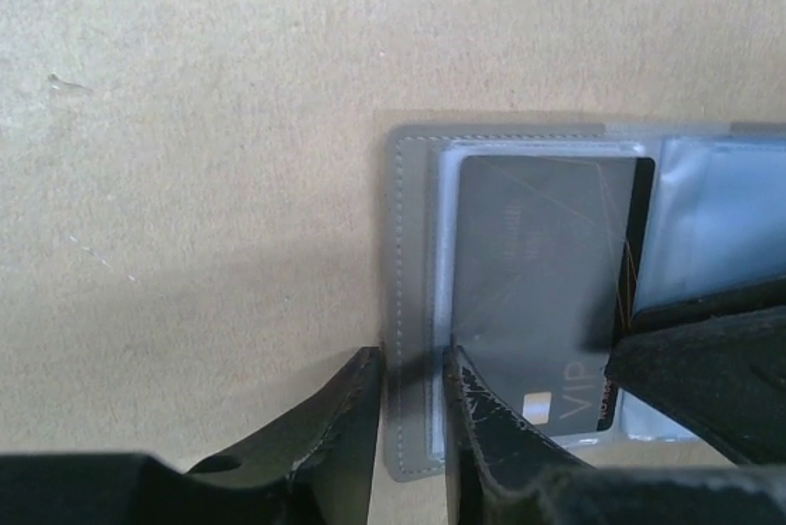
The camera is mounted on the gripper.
(1) State the distance between the gripper fingertips and the black credit card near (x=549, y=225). Measure in inches. A rough figure will do.
Solution: About 2 inches
